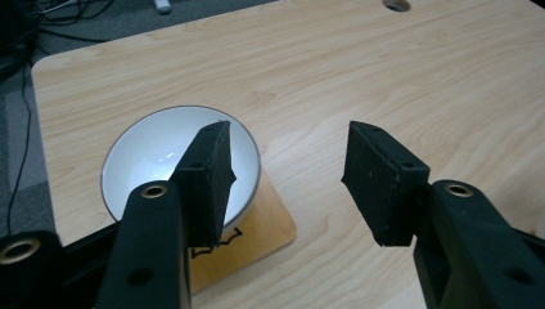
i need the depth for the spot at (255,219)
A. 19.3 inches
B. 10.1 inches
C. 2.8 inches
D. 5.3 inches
B
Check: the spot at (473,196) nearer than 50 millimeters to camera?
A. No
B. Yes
A
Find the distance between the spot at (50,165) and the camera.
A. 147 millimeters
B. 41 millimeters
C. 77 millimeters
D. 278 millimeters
D
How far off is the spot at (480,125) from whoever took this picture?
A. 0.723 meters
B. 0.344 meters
B
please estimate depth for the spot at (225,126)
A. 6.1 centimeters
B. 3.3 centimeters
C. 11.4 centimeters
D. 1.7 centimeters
C
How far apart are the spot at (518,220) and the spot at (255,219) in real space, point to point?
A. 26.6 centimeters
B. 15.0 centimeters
A
